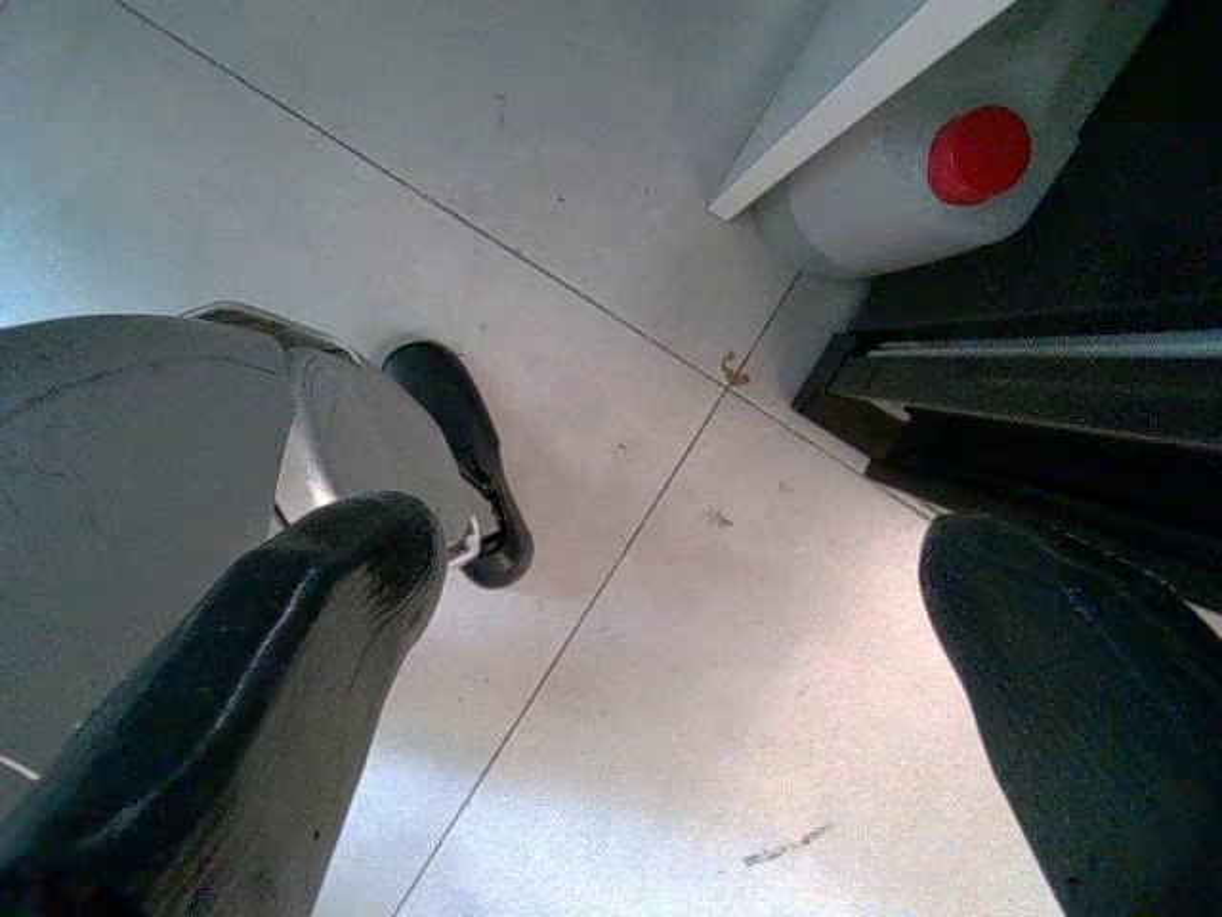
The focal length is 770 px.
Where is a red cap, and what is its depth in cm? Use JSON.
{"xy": [978, 157], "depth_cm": 38.9}
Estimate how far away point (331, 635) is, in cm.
7.2
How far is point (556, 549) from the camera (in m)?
0.621
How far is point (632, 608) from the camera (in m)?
0.636
